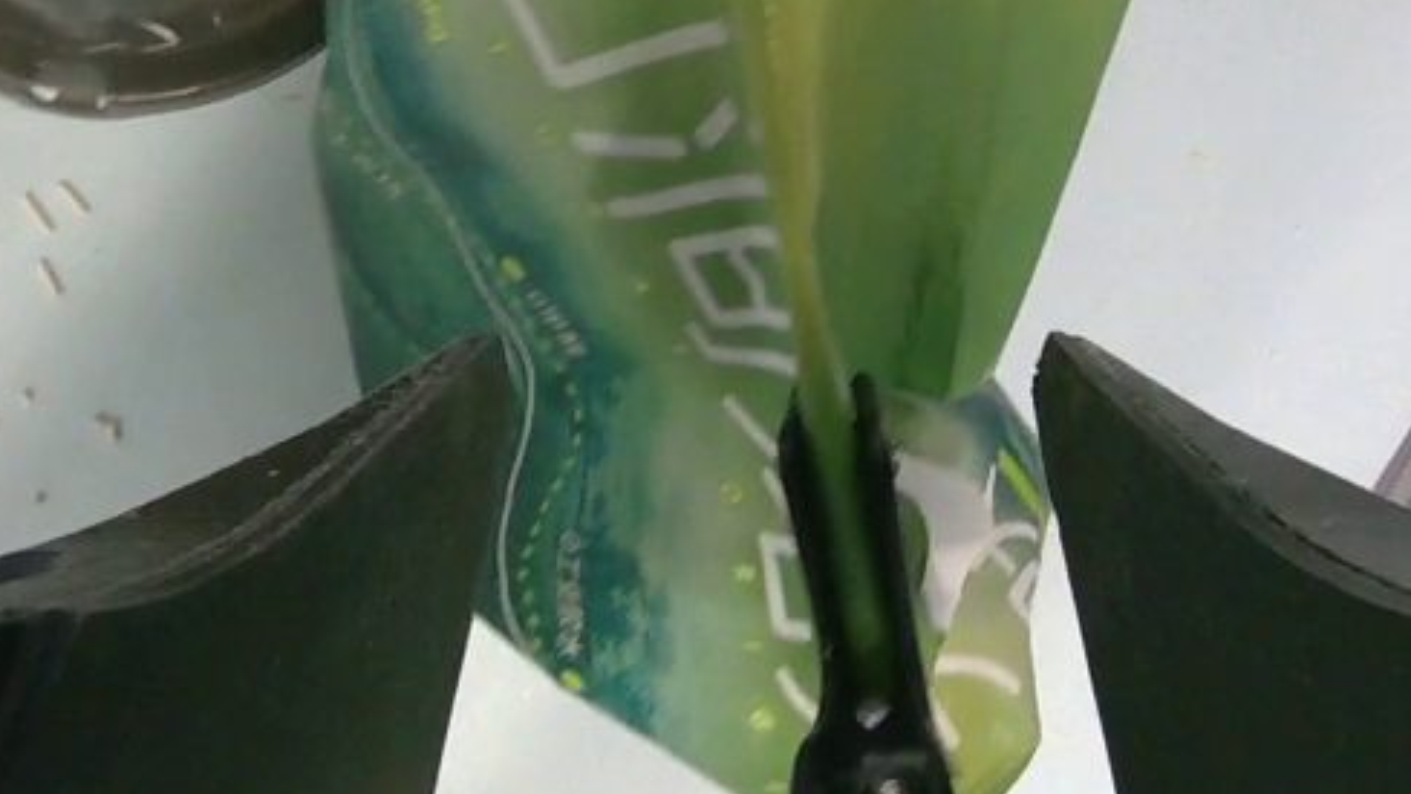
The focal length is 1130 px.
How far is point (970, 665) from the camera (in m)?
0.192
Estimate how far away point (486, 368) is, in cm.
14.2
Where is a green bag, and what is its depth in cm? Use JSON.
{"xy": [711, 96], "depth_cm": 14.4}
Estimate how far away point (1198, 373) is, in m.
0.393
